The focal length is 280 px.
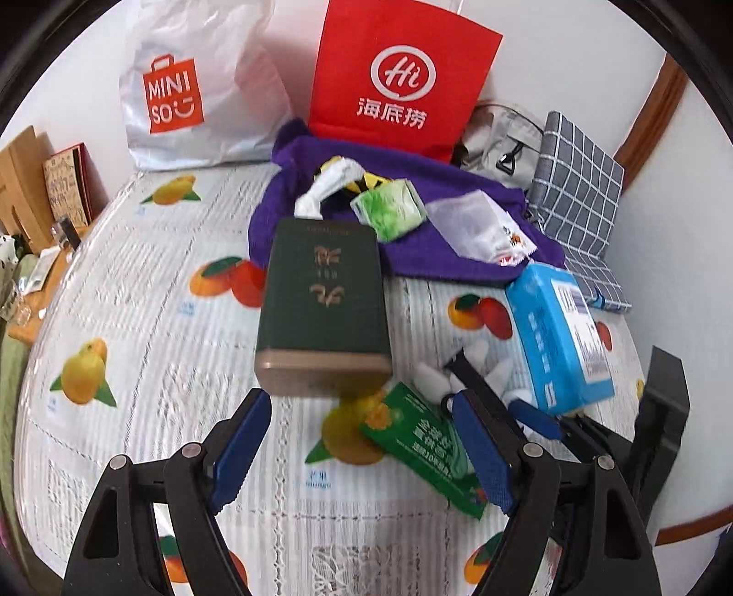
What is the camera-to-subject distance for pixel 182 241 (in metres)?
0.240

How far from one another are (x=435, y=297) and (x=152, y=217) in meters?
0.334

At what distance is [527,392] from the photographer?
0.235 metres

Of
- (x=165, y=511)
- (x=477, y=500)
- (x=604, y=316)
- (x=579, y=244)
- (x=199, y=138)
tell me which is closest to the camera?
(x=165, y=511)

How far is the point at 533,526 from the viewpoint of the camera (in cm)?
4.3

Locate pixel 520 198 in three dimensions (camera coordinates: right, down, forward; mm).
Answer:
(236, -180, 346)

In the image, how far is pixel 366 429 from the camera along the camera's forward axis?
193mm

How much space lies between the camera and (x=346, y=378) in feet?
0.535

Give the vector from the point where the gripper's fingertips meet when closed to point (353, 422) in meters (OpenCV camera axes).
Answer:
(-0.006, 0.041, 0.066)

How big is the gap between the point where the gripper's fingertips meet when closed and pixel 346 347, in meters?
0.033

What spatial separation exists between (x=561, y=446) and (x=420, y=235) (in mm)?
285

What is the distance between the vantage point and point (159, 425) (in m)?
0.156

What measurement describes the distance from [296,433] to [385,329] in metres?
0.096

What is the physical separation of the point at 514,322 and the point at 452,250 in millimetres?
110

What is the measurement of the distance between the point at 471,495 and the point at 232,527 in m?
0.175

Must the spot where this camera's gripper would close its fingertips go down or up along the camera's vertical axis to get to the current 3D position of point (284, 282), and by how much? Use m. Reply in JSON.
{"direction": "up", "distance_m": 0.057}

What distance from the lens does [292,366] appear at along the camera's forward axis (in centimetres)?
14.6

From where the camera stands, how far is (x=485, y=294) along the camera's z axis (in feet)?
0.971

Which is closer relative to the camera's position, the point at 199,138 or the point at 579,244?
the point at 199,138

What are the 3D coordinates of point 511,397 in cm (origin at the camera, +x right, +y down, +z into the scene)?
(14.3, 7.5, 23.5)

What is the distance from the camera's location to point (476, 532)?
164mm

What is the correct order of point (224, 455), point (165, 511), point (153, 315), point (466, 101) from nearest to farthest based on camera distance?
1. point (224, 455)
2. point (165, 511)
3. point (153, 315)
4. point (466, 101)

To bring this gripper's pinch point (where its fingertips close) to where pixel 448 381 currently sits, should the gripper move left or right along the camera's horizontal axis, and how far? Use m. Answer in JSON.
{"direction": "right", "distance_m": 0.067}

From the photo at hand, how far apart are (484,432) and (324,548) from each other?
0.485 feet

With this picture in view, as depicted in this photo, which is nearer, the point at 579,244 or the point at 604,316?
the point at 604,316

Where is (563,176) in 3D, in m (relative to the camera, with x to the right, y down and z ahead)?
(0.312, -0.221, 0.313)

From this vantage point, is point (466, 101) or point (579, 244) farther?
point (579, 244)
